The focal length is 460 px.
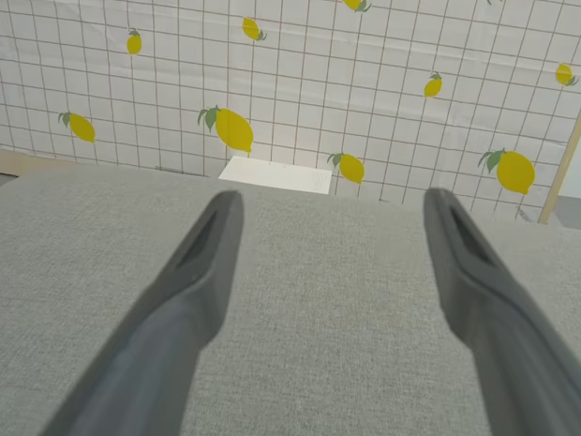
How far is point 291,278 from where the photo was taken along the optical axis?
336 mm

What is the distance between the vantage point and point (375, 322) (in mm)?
303

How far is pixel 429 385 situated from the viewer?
264mm

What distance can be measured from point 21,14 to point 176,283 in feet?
3.409

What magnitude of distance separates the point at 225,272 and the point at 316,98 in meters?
0.843

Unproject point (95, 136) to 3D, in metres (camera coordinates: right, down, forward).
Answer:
(-0.433, -0.183, 1.015)

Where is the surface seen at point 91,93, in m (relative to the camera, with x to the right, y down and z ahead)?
(-0.421, -0.265, 0.958)

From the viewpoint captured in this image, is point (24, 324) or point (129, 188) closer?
point (24, 324)

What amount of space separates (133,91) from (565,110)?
0.867 m

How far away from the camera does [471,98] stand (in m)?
0.847

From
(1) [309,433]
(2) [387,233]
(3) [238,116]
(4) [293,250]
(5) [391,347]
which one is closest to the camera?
(1) [309,433]

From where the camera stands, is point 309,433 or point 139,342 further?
point 309,433

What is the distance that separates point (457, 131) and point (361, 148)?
0.197m

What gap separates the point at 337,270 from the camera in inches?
13.59

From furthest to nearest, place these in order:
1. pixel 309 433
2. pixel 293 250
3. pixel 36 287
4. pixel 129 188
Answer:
pixel 129 188
pixel 293 250
pixel 36 287
pixel 309 433

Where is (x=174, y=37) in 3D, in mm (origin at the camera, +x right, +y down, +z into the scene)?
(-226, -353, 866)

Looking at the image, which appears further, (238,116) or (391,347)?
(238,116)

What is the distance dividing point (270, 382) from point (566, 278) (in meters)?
0.257

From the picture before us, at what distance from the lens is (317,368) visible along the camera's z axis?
271 millimetres

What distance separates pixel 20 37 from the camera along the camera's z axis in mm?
910

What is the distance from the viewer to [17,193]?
1.440 ft

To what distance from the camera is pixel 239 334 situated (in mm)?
288

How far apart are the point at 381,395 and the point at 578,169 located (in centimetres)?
105.5
